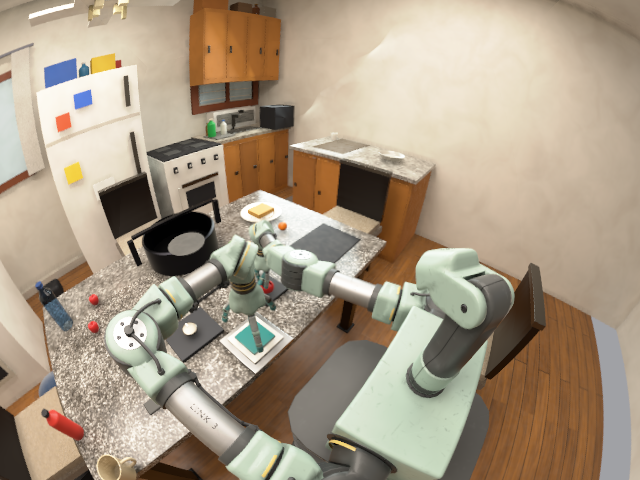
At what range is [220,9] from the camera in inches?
72.65

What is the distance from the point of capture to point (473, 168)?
2.183m

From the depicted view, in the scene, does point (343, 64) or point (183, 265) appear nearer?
point (183, 265)

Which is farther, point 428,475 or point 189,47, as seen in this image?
point 189,47

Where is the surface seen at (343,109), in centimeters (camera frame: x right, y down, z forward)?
(27.9, -154.9, 275.5)

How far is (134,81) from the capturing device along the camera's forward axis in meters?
1.379

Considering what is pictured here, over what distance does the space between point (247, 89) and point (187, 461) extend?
13.412 ft

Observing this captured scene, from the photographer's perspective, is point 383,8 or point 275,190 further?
point 275,190

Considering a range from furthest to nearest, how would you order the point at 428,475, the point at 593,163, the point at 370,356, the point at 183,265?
the point at 593,163 > the point at 183,265 > the point at 370,356 > the point at 428,475

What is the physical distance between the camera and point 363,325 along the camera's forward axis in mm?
1830

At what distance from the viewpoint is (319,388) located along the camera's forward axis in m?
0.500

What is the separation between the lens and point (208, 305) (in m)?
0.958

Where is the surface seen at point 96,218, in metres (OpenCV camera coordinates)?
(-1.883, -0.181, 1.567)

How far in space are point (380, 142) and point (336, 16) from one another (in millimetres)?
1658

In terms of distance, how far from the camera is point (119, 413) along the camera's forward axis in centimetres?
51.2

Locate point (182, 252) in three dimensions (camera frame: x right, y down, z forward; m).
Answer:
(-0.563, 0.051, 0.942)

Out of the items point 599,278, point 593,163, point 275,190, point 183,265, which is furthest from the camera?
point 275,190

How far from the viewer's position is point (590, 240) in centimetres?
156.5

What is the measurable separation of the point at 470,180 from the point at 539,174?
0.754 meters

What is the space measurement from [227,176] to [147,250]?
78.75 inches

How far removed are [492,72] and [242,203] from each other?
2.489m

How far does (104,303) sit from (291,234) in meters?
1.060

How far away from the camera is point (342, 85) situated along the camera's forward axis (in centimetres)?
260.5
